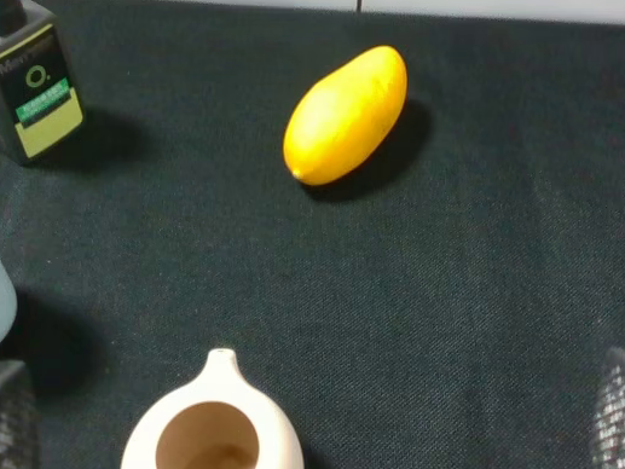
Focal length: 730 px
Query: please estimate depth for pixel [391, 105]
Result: About 20.2 in.
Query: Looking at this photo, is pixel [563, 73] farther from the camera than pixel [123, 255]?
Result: yep
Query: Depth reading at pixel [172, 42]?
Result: Close to 24.2 in.
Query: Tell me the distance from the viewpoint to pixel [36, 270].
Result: Roughly 18.5 in from the viewpoint.
